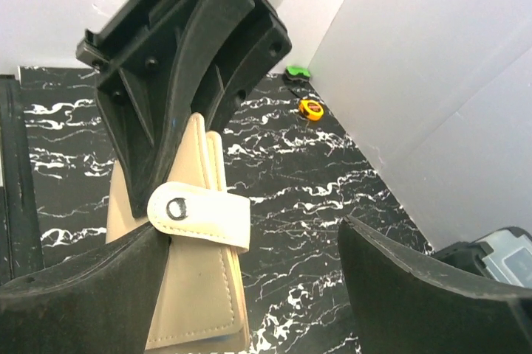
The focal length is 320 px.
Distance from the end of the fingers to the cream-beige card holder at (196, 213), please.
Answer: 1.1 inches
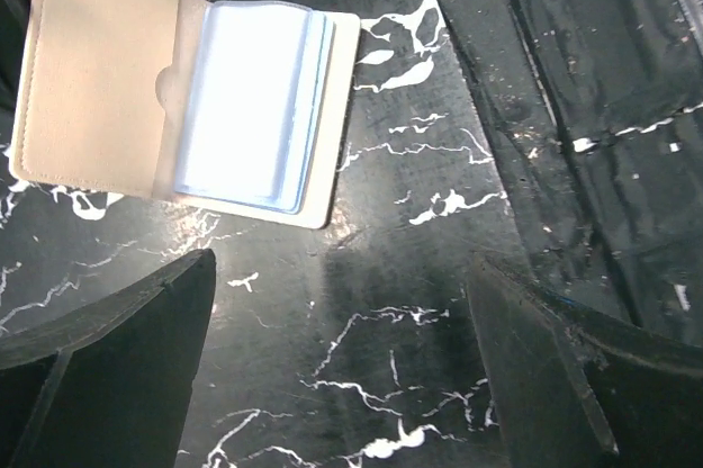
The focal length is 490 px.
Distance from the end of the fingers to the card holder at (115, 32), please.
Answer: 5.7 inches
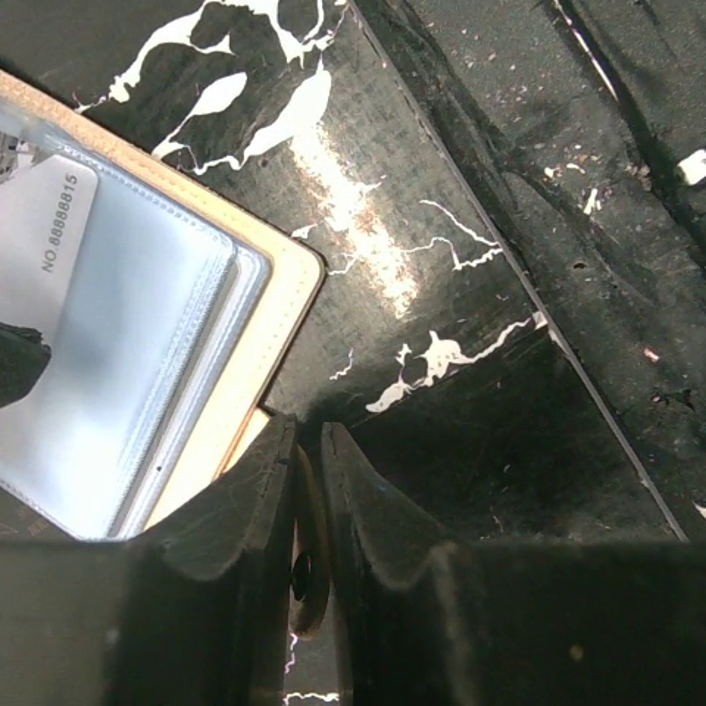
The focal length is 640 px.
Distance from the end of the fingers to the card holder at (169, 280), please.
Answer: 1.9 inches
